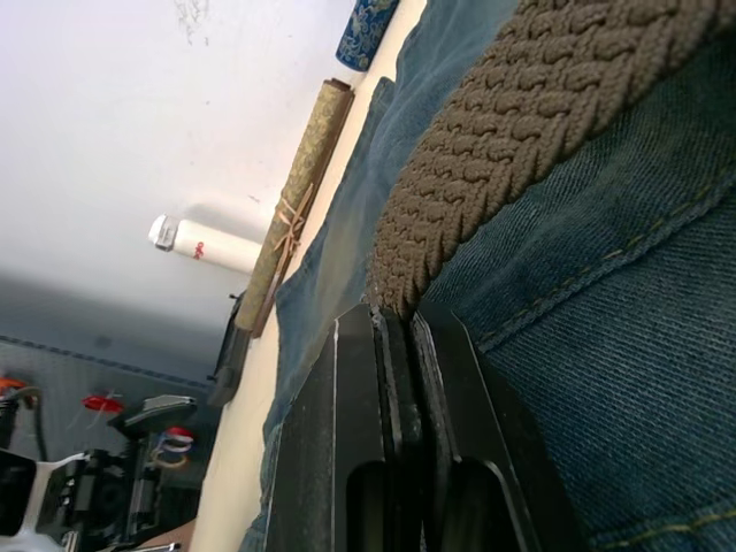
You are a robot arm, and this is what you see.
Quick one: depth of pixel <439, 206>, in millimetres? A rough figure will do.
~78 mm.
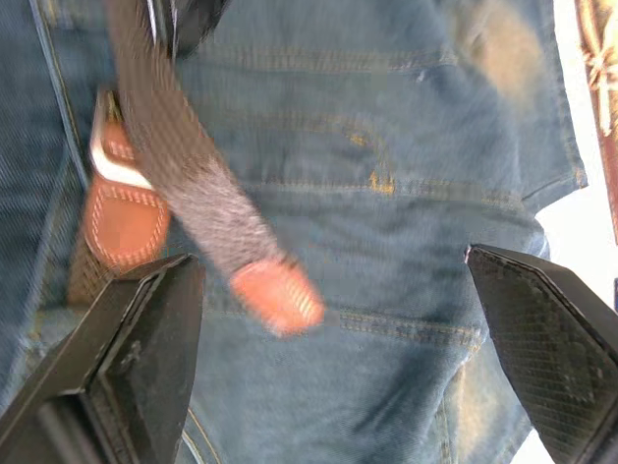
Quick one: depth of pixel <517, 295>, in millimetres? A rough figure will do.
~81 mm.
